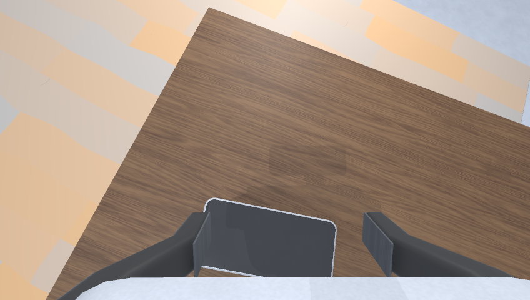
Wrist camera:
> What's the spacing between the jaw tips and the phone, in cm? Return JSON.
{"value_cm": 18.1}
> The spot at pixel (x=199, y=75): how far above or below the gripper axis, as the wrist camera sees it, in cm? Return JSON. Count up as positive.
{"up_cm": 8.9}
> My fingers need to get to the spot at pixel (x=222, y=14). Left or right, up or down, forward or back, by how much each, in cm? Return JSON. Positive means left and up and forward.
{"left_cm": 7.0, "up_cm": 17.7, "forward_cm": 30.2}
> Is the spot at pixel (x=150, y=123) inside 10 cm of the manipulator's finger tips? Return JSON.
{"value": false}
> Tell me which way, left or right, the TCP should go for the spot at pixel (x=199, y=75). Return JSON.
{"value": "left"}
> What is the projected distance from the fingertips to the spot at pixel (x=199, y=75) along the approach direction, in cm? Return JSON.
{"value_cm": 25.2}
